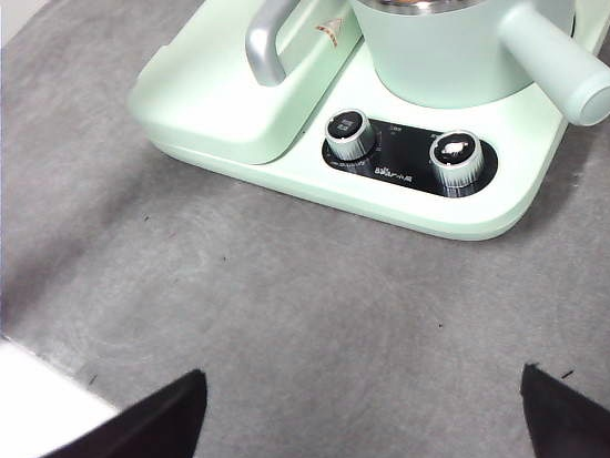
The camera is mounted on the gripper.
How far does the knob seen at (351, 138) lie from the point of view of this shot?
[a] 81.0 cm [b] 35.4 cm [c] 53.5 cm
[b] 35.4 cm
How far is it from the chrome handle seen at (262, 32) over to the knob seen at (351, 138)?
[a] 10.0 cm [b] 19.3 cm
[a] 10.0 cm
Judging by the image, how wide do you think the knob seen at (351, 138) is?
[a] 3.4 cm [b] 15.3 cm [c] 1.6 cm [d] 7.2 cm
[a] 3.4 cm
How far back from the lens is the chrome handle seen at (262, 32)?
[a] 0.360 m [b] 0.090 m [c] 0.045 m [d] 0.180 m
[a] 0.360 m
